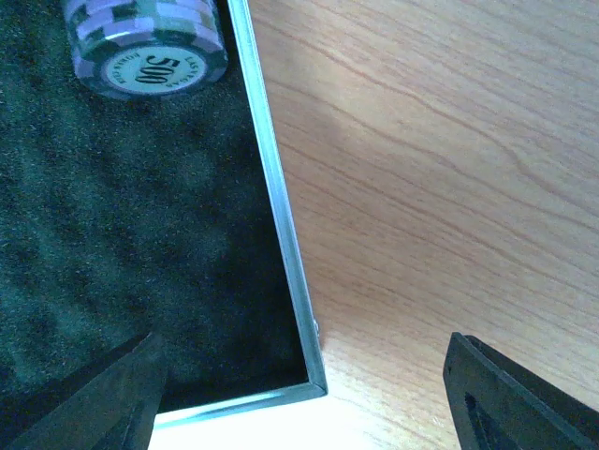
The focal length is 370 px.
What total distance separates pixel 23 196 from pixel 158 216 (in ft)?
0.15

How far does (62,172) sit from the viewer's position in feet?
0.41

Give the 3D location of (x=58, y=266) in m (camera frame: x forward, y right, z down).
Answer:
(0.125, -0.083, 0.015)

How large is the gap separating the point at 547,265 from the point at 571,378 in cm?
4.1

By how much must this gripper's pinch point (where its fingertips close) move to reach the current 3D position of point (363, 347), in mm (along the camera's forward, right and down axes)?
(36, 22, 10)

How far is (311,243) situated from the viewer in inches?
5.18

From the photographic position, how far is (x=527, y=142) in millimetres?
129

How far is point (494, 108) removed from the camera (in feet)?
0.42

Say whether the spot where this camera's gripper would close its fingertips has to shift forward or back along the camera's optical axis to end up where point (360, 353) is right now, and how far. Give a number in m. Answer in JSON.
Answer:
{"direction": "forward", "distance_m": 0.036}

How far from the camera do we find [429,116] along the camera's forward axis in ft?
0.43

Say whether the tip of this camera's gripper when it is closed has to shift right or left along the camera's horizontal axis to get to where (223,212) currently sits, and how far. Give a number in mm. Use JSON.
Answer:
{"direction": "left", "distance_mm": 27}

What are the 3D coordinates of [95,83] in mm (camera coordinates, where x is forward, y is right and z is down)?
(110, -62, -42)

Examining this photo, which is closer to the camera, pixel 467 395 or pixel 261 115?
pixel 467 395

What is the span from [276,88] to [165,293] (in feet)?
0.27

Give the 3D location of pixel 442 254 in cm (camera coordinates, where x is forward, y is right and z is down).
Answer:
(13.0, 5.1, 1.1)

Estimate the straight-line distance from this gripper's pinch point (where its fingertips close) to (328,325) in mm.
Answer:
38

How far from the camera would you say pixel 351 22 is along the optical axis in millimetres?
130

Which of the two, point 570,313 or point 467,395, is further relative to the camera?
point 570,313

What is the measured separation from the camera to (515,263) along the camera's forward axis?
13.0cm

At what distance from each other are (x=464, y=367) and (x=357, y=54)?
106 mm

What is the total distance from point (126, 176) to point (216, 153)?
0.03 m

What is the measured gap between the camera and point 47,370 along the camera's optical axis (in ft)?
0.41

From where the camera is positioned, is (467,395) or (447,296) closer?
(467,395)

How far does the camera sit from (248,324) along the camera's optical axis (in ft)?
0.41

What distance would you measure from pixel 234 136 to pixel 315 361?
80 mm
